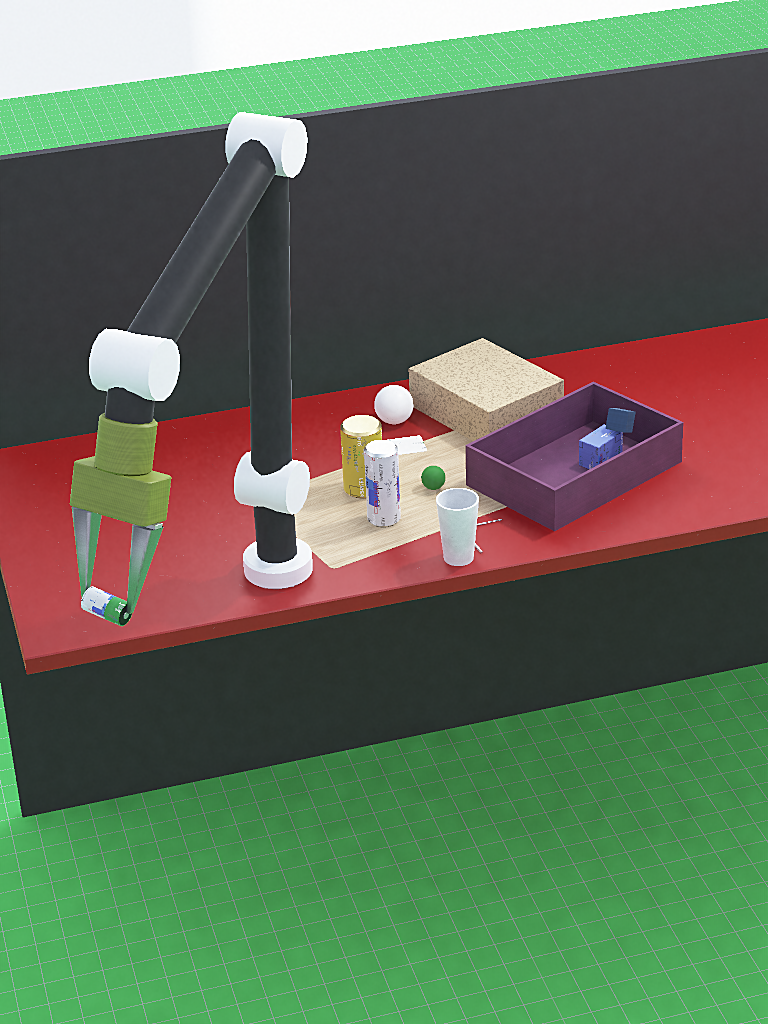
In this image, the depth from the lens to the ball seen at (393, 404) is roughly 11.9 ft.
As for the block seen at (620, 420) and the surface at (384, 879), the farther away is the surface at (384, 879).
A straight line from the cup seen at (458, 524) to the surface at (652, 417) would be 1.6 ft long.
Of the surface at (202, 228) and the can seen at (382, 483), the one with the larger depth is the can seen at (382, 483).
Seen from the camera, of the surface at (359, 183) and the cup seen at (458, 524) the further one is the surface at (359, 183).
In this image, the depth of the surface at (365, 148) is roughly 12.1 ft.
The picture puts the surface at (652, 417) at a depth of 11.6 ft.
